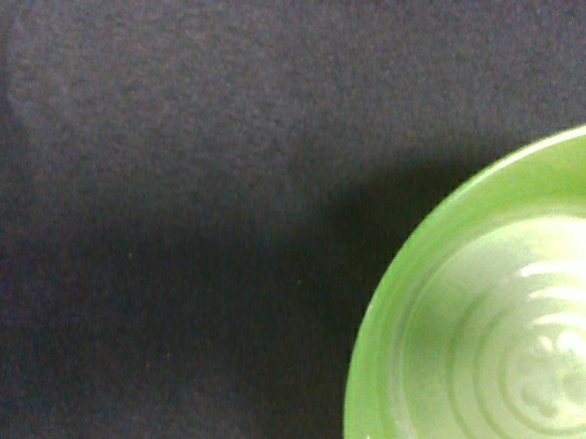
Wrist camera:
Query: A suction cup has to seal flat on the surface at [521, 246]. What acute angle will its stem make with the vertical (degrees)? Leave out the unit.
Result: 1
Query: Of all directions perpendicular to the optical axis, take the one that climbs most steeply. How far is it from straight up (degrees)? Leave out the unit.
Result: 89
